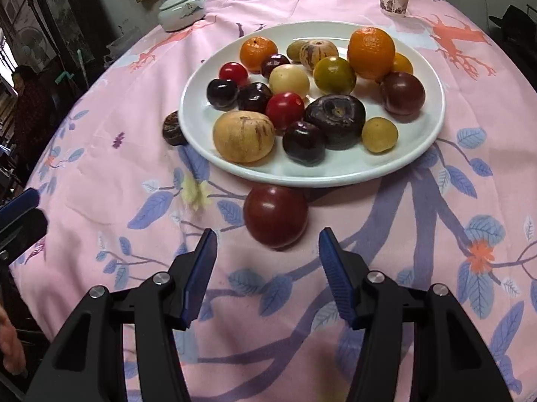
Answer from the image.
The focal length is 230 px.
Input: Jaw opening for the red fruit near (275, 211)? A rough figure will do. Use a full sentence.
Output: From the image, the width of the red fruit near (275, 211) is estimated at 0.04 m.
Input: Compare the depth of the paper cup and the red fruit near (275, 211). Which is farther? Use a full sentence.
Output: Of the paper cup and the red fruit near (275, 211), the more distant from the viewpoint is the paper cup.
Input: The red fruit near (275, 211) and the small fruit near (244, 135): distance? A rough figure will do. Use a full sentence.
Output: The direct distance between the red fruit near (275, 211) and the small fruit near (244, 135) works out to 0.06 m.
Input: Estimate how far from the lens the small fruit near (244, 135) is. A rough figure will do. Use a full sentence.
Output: The distance between the lens and the small fruit near (244, 135) is 0.15 m.
